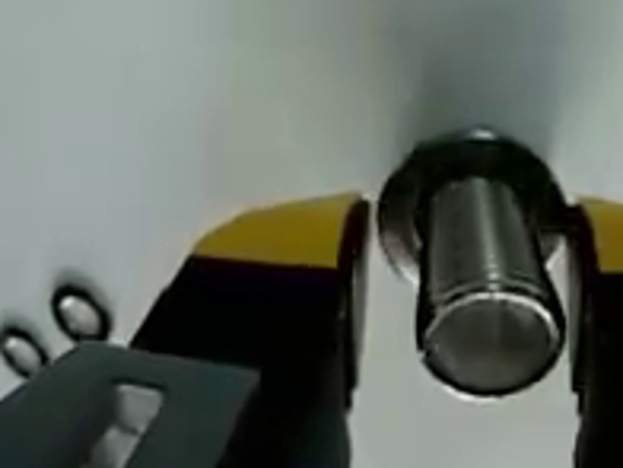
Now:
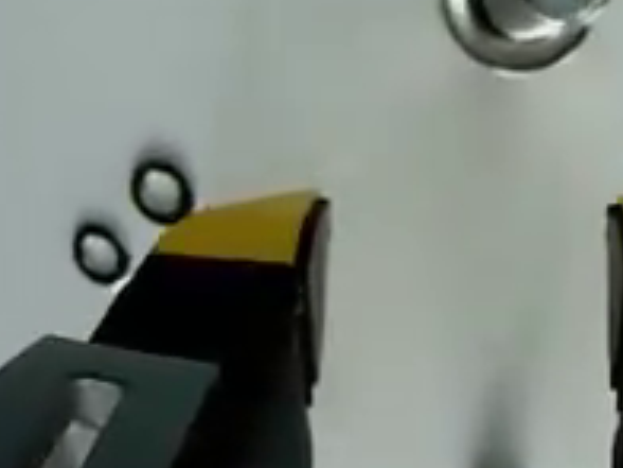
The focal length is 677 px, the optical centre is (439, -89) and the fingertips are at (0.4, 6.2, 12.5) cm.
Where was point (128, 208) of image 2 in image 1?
[48, 320]
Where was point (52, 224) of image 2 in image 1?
out of view
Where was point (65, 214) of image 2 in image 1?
out of view
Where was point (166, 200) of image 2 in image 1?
[84, 321]
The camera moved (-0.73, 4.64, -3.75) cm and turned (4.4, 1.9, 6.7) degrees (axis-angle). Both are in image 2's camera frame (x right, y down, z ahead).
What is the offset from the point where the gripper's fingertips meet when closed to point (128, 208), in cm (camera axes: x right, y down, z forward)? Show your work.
Match in image 1: (48, 320)
Lens distortion: too large to triangulate
Estimated depth ≈ 15.5 cm
Right of the camera ≈ -8.3 cm
Down from the camera ≈ 7.9 cm
From the fingertips = (right, down, depth) − fingertips = (-8.3, 7.9, 15.5) − (0.4, 6.2, 12.5) = (-8.7, 1.7, 3.0) cm
Between the fingers? no
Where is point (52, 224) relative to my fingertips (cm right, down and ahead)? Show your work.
Match in image 1: out of view, so can't triangulate
Estimated depth ≈ 15.3 cm
Right of the camera ≈ -10.9 cm
Down from the camera ≈ 8.8 cm
From the fingertips = (right, down, depth) − fingertips = (-10.9, 8.8, 15.3) − (0.4, 6.2, 12.5) = (-11.3, 2.6, 2.8) cm
Between the fingers? no
